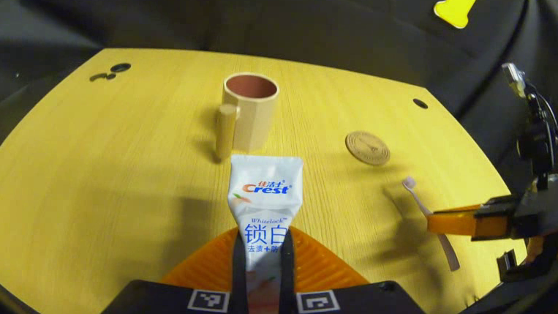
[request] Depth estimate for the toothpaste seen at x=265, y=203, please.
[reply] 5.3 in.
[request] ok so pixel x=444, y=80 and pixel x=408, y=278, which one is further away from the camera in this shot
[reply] Pixel x=444, y=80.
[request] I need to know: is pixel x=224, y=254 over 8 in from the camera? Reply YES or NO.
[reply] NO.
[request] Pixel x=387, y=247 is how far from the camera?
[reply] 10.4 in.
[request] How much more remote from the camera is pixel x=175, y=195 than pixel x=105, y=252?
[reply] 3.0 in.
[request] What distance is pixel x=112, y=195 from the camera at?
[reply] 9.1 in.
